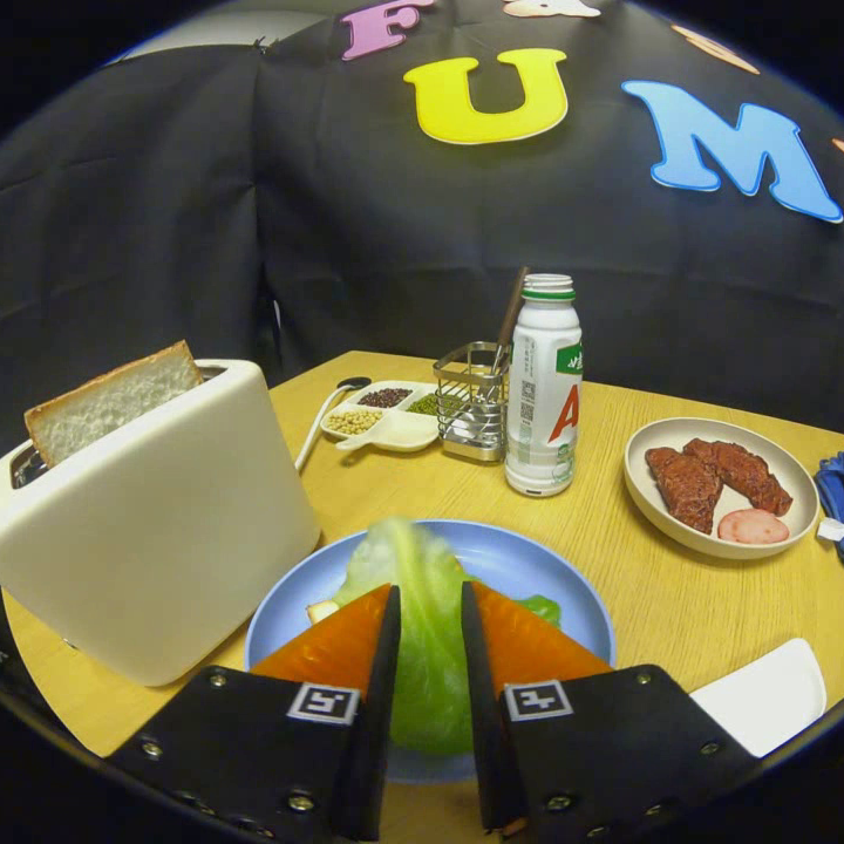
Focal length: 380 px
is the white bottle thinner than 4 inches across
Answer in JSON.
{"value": true}
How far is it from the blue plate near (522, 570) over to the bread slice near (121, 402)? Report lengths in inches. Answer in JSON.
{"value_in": 10.6}
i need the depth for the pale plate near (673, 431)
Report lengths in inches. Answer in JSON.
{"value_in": 14.5}
